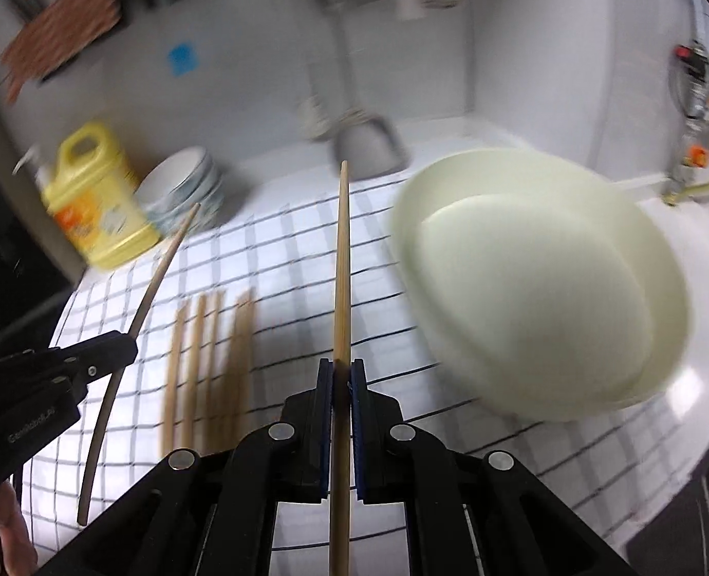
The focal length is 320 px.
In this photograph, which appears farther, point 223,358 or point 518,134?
point 518,134

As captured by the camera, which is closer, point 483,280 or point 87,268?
point 483,280

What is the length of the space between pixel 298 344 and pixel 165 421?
0.487 ft

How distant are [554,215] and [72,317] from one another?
668mm

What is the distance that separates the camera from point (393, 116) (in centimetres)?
45.7

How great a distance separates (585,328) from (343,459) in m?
0.237

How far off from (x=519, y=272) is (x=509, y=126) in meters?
0.290

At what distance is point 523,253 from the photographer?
27.6 centimetres

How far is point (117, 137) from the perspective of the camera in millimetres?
331

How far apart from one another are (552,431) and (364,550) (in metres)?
0.164

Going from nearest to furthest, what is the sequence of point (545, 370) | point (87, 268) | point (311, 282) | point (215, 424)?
point (545, 370) → point (215, 424) → point (311, 282) → point (87, 268)

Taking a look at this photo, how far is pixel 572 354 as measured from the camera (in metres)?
0.205

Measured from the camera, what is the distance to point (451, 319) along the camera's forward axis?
0.801 ft

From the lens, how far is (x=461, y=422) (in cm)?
21.3

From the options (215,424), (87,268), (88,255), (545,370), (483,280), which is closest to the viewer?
(545,370)

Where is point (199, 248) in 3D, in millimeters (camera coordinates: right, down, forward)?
(-197, -51, 366)

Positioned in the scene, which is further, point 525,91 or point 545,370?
point 525,91

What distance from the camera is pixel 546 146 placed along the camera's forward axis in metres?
0.345

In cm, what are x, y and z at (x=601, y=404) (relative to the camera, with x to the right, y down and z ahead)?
(18.7, 8.4, 17.2)

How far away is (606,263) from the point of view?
255mm

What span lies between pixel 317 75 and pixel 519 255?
1.161 ft

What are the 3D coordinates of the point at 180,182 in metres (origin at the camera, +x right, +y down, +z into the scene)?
(-0.206, -0.129, 0.322)

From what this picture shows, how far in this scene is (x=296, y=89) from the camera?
1.257 ft
